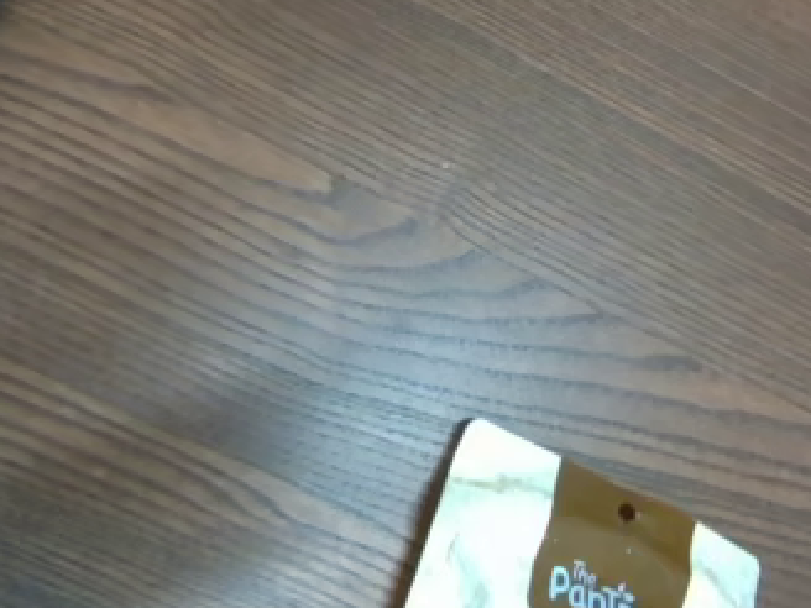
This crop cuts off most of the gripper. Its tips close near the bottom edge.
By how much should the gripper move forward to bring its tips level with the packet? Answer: 16.5cm
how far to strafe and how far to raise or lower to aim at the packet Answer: right 8.1cm, down 16.8cm
